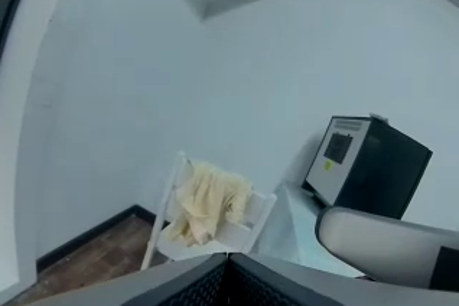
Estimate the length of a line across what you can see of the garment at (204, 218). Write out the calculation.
Actual size ≈ 24.0 cm
Opposite edges: (195, 245), (222, 172)
Apparent size = sqrt((222 - 195)^2 + (245 - 172)^2) = 78 px
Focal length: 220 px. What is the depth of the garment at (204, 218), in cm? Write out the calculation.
Depth = focal length * actual size / apparent size = 220 * 24.0 / 78 = 67.7 cm
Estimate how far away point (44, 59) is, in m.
0.530
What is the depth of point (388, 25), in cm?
117.2
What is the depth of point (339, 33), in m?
1.253
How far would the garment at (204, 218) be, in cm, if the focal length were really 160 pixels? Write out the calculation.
Depth = focal length * actual size / apparent size = 160 * 24.0 / 78 = 49.2 cm
